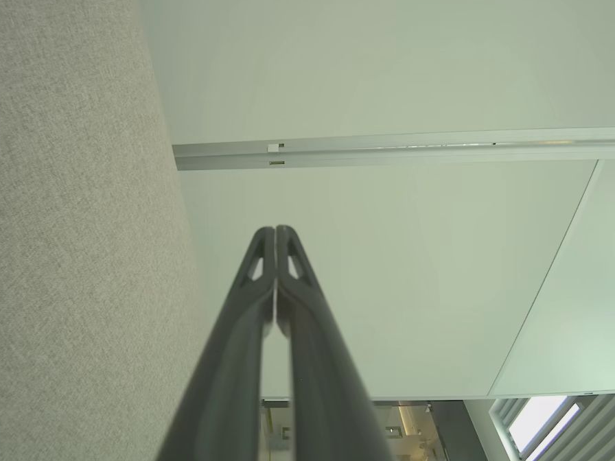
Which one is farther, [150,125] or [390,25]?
[390,25]

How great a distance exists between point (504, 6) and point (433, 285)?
0.648 metres

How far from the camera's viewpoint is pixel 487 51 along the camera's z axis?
0.628 m

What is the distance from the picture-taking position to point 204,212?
82.2 centimetres

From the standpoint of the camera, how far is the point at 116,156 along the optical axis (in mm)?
258

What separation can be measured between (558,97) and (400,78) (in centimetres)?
31.1

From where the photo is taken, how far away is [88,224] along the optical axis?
21.8 cm

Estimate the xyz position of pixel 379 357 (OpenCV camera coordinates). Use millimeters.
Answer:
(230, 402, 1115)

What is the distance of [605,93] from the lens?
0.683 meters

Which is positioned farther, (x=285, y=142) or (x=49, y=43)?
(x=285, y=142)

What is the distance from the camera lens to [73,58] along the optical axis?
201 mm

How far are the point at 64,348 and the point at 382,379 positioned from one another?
3.750 ft

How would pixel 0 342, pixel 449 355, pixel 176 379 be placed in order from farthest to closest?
pixel 449 355, pixel 176 379, pixel 0 342

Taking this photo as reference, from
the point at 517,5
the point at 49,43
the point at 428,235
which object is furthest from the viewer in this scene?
the point at 428,235

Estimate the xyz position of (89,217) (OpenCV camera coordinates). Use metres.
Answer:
(-0.154, -0.009, 0.220)

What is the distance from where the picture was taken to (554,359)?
1138mm

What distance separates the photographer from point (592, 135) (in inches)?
28.75

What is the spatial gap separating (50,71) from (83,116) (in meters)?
0.036

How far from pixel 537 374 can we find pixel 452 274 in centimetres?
57.0

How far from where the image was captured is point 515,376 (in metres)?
1.179

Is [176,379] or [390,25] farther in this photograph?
[390,25]

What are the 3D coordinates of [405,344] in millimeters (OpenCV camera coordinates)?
(302, 346, 1083)

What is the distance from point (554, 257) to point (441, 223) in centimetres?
32.2
